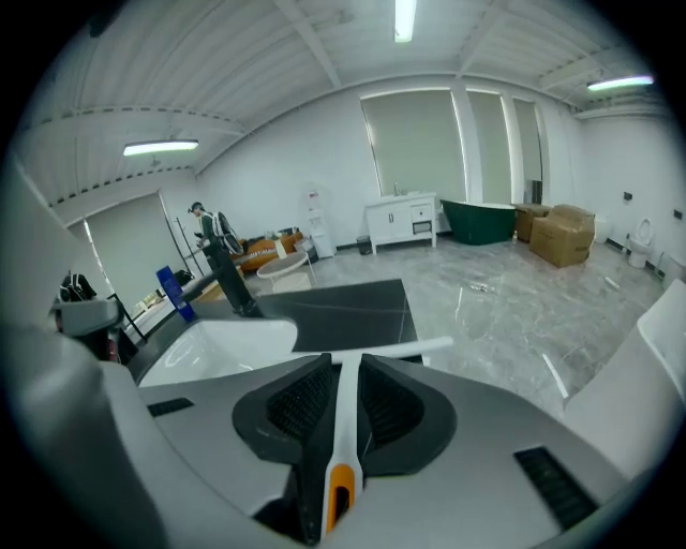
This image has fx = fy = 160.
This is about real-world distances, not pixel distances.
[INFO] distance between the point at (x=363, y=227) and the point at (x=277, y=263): 1.72 m
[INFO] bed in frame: no
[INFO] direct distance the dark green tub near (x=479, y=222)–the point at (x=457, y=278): 1.10 m
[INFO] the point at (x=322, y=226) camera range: 2.75 m
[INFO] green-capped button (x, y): no green-capped button in this image
